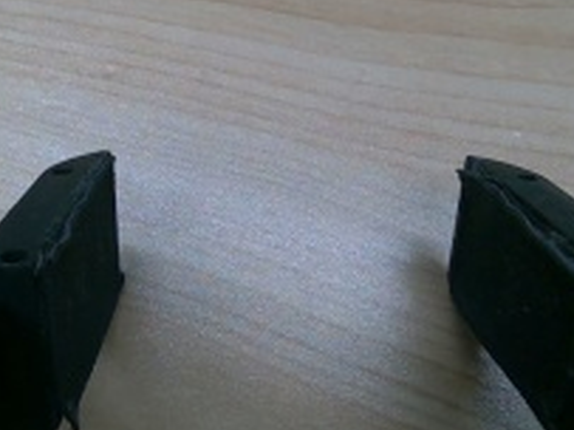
Weighing the spot at (49, 202) against the spot at (120, 173) for camera distance, the nearer is the spot at (49, 202).
The picture puts the spot at (295, 94) at a depth of 0.125 m.
The scene depth at the spot at (320, 352) is 0.103 m.
Seen from the camera, the spot at (337, 400) lies at a depth of 0.100 m.
The straight-line distance between the spot at (318, 202) and the spot at (295, 94) is 0.025 m.
The scene depth at the spot at (318, 202) is 0.115 m.
The estimated distance from the spot at (320, 352) to the spot at (405, 343) is 0.014 m.
